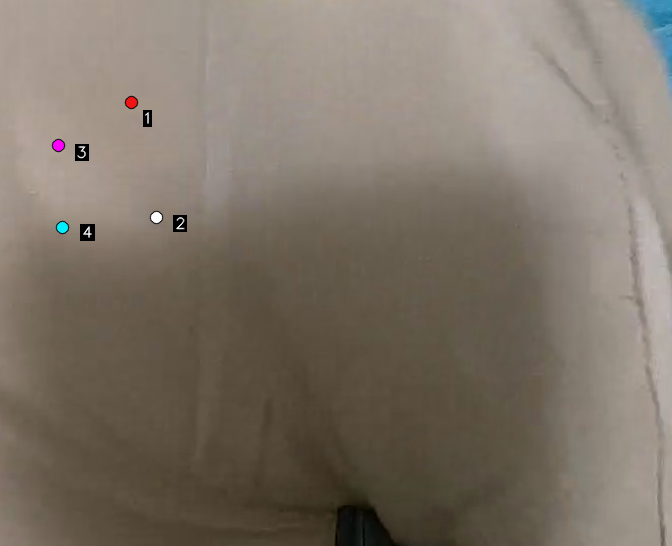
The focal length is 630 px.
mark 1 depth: 5.2 inches
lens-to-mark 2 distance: 5.1 inches
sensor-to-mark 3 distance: 5.4 inches
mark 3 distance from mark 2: 1.3 inches
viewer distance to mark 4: 5.3 inches
